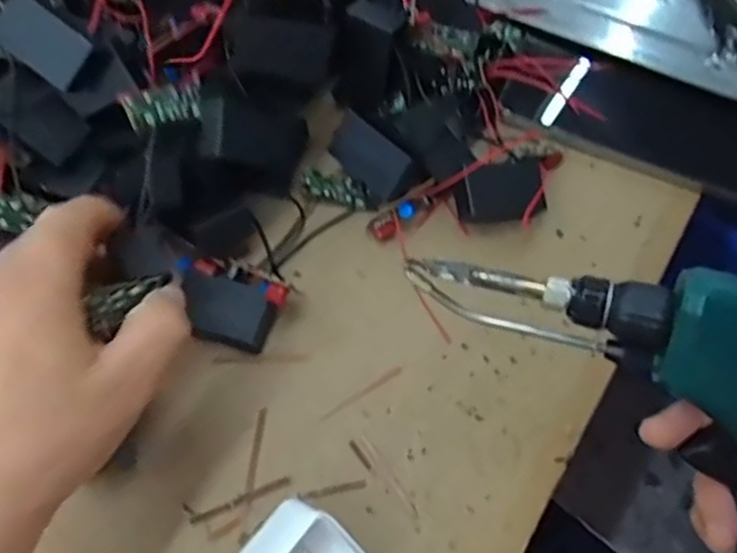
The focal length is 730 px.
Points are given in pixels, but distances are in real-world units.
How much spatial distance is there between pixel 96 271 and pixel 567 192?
10.23 inches

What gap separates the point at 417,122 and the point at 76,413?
0.766ft

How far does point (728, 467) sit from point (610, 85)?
0.249 meters

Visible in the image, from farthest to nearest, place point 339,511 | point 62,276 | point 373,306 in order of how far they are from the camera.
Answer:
point 373,306
point 339,511
point 62,276

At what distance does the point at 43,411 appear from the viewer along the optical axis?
0.241 metres

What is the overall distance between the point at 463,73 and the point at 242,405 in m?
0.215

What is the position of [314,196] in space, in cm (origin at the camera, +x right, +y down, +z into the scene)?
(-3.0, -4.5, 41.5)

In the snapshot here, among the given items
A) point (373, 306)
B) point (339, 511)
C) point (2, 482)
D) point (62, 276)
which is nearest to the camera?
point (2, 482)

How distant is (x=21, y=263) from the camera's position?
0.848 feet

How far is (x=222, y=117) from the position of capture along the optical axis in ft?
1.165

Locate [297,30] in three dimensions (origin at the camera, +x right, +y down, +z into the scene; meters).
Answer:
(-0.035, -0.124, 0.364)

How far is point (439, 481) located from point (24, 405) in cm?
19.2

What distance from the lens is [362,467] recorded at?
1.165ft

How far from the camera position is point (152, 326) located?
268mm

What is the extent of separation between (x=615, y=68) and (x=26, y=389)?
14.64 inches

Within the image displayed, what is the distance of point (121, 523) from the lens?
1.125 feet

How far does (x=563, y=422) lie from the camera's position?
36.1cm

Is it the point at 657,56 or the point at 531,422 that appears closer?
the point at 531,422

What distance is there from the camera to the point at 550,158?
427mm

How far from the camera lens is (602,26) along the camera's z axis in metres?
0.486

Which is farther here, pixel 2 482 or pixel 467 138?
pixel 467 138

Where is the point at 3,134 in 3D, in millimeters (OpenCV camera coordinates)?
(-188, -74, 387)

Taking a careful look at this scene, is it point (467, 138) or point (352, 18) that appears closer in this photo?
point (352, 18)
